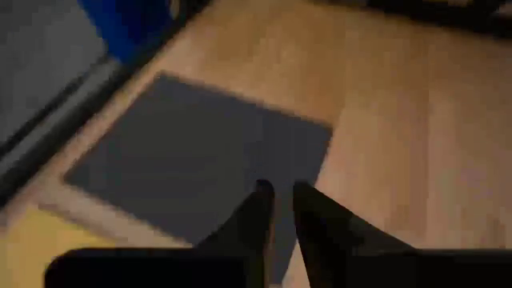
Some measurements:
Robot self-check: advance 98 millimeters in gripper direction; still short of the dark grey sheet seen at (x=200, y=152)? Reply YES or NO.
YES

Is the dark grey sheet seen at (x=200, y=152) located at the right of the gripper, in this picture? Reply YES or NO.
NO

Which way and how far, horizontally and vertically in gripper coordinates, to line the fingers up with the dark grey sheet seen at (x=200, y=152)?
left 87 millimeters / down 69 millimeters

